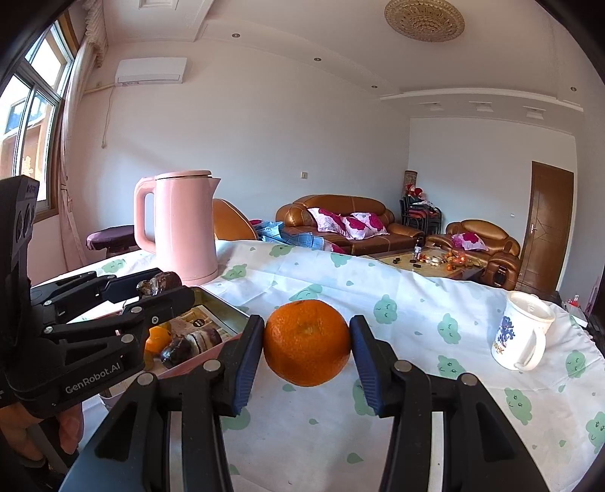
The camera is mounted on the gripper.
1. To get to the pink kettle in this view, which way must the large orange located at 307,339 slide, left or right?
left
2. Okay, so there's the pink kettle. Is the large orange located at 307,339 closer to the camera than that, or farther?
closer
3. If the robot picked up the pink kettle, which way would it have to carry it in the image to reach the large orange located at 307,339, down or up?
down
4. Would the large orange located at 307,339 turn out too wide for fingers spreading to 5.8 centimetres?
nope
